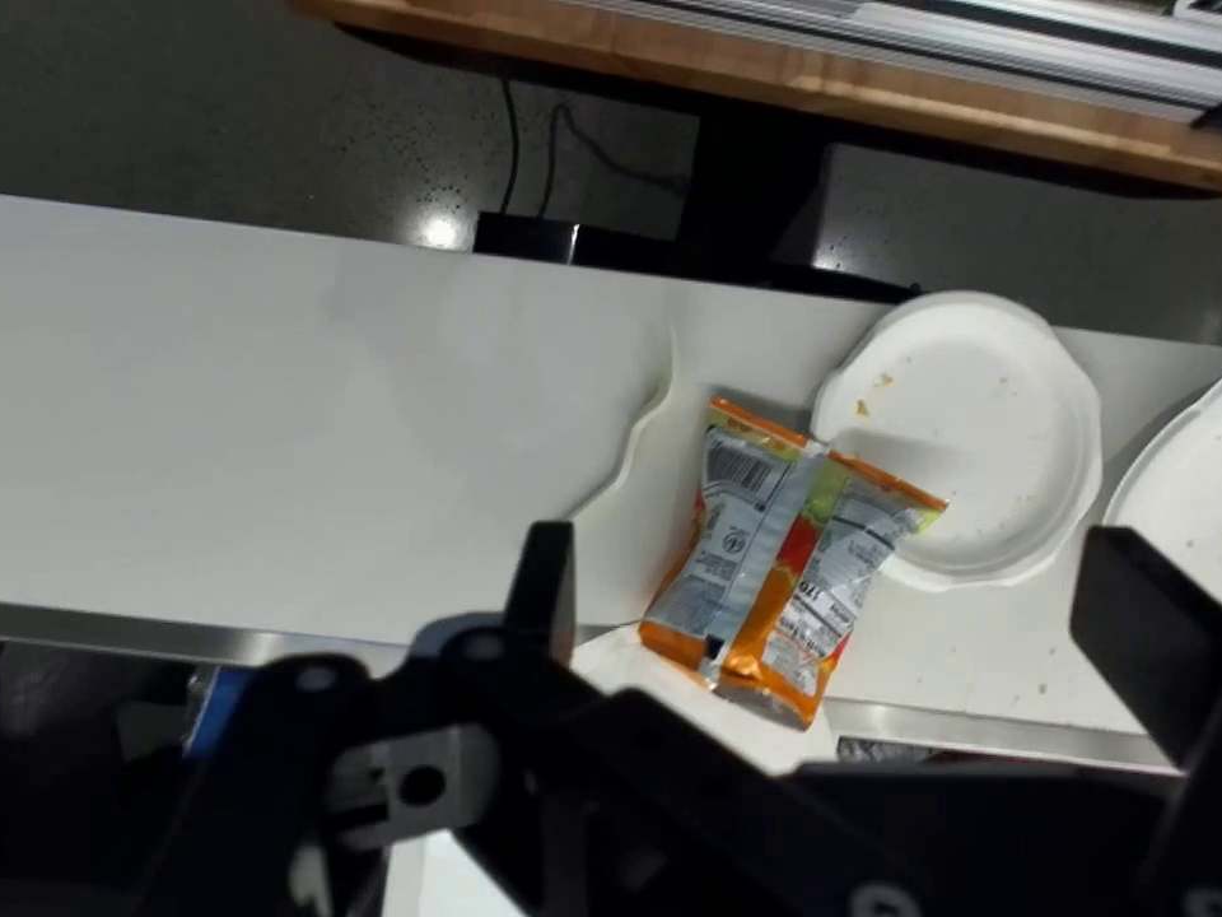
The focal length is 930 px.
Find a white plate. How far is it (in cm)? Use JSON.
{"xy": [960, 399], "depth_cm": 48.1}
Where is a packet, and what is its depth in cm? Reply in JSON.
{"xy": [807, 517], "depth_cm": 42.7}
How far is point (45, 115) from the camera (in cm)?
131.2
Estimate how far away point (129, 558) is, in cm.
47.2
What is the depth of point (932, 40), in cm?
49.9
